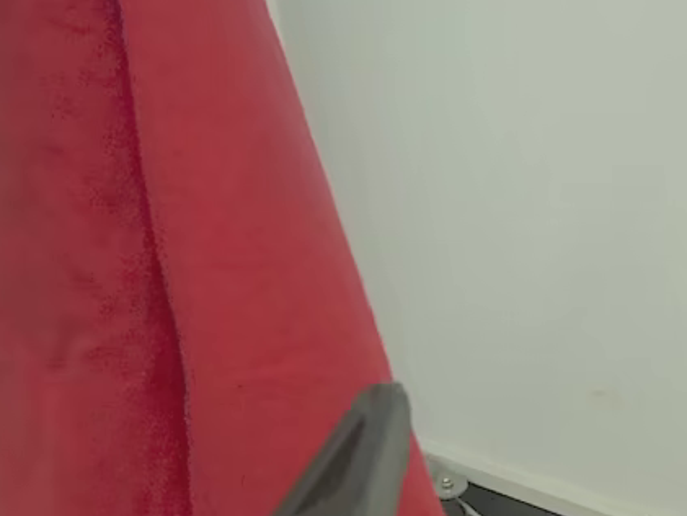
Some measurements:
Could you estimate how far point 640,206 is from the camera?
approximately 68.9 centimeters
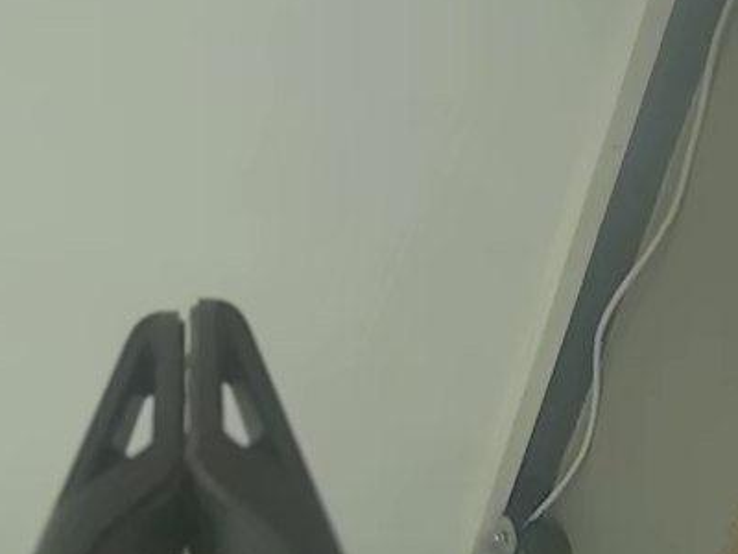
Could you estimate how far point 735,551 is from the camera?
approximately 53.9 centimeters
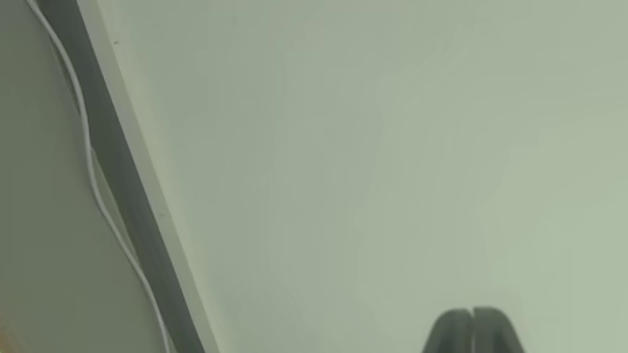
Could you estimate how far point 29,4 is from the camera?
approximately 79.4 centimeters
